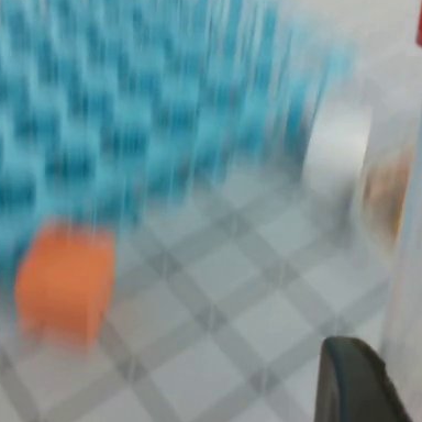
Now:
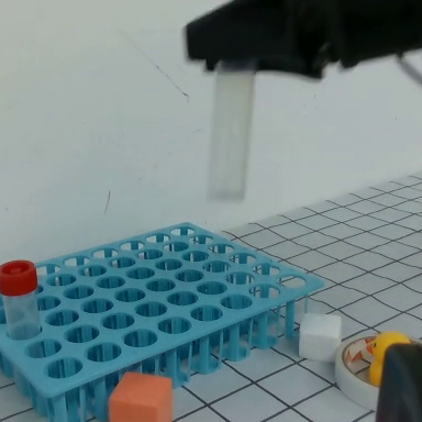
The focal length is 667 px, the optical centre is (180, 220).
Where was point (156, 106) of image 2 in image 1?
out of view
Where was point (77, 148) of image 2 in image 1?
out of view
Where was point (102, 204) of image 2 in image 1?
out of view
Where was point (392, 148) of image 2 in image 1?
out of view
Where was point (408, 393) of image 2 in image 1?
on the gripper
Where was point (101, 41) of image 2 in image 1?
out of view
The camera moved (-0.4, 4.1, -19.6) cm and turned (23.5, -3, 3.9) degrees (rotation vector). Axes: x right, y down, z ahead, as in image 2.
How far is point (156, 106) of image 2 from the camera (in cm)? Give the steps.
In image 1: out of view, so can't triangulate
Depth ≈ 76.1 cm
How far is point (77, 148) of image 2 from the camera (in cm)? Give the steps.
In image 1: out of view, so can't triangulate
Depth ≈ 71.2 cm
